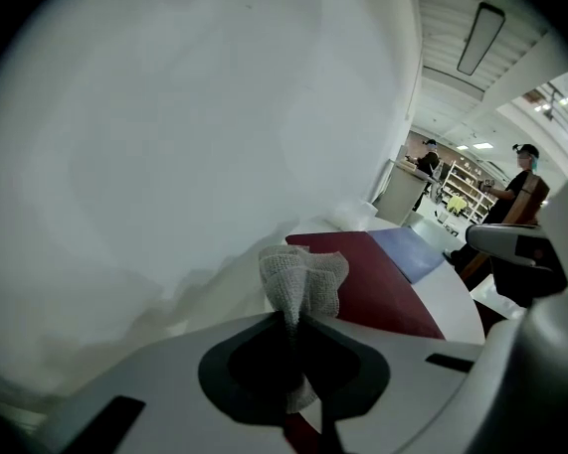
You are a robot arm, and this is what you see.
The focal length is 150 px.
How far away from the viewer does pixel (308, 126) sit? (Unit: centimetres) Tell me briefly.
The depth is 30.8 cm.
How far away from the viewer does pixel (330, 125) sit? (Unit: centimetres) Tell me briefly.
The depth is 36.5 cm.
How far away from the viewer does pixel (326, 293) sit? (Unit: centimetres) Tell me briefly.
The depth is 11.1 cm.
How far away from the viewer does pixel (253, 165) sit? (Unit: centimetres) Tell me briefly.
The depth is 25.8 cm.
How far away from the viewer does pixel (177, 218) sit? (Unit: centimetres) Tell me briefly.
The depth is 19.6 cm.
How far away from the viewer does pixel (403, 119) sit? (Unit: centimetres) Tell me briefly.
The depth is 128.8 cm.
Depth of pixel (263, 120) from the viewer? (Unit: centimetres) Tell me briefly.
I'd say 22.3 cm.
